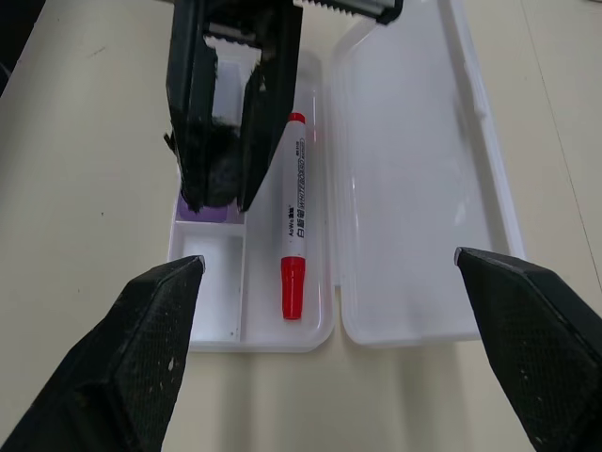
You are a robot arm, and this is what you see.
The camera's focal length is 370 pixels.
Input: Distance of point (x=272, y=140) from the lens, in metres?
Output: 0.130 m
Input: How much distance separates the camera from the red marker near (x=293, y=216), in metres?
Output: 0.208 m
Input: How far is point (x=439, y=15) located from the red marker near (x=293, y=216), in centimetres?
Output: 12.2 cm
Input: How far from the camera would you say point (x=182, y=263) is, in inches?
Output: 3.7 in
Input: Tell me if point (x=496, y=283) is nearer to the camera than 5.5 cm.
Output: no
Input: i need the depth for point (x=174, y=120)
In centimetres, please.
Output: 11.7 cm
